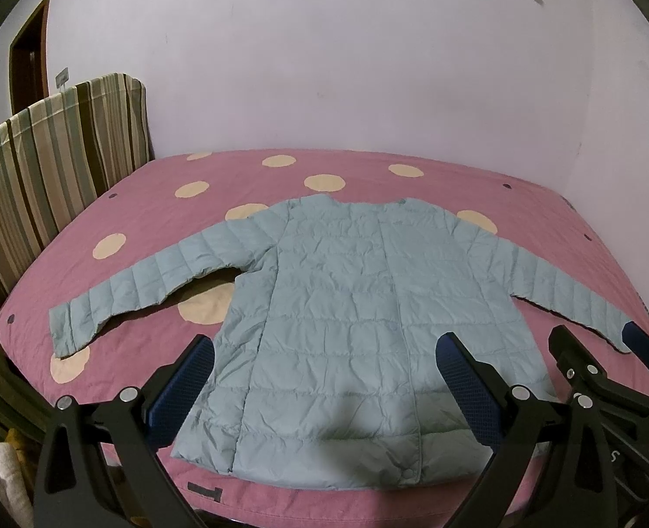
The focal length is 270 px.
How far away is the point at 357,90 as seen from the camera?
2.502ft

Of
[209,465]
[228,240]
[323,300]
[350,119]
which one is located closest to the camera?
[209,465]

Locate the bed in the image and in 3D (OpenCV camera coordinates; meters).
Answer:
(412, 172), at (0.273, -0.282, 0.758)

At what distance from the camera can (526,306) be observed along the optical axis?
0.36 m

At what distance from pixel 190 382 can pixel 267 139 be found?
1.00 metres

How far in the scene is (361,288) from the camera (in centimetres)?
37.6

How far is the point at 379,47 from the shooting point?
645 millimetres

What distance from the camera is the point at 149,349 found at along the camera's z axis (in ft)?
0.97

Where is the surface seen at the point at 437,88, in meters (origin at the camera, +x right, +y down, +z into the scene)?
(0.384, -0.601, 0.704)

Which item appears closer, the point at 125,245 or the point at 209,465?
the point at 209,465

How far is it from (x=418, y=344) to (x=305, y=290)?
17.0cm

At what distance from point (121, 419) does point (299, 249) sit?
402mm

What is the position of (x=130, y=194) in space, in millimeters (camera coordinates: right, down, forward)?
(-652, -232, 694)

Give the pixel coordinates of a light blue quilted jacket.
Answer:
(338, 294)

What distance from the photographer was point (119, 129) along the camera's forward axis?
0.75 m

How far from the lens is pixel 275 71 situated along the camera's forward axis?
745mm

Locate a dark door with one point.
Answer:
(29, 58)

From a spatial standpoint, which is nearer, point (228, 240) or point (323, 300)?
point (323, 300)

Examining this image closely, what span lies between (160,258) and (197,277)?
120 millimetres

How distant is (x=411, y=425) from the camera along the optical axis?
0.22 metres
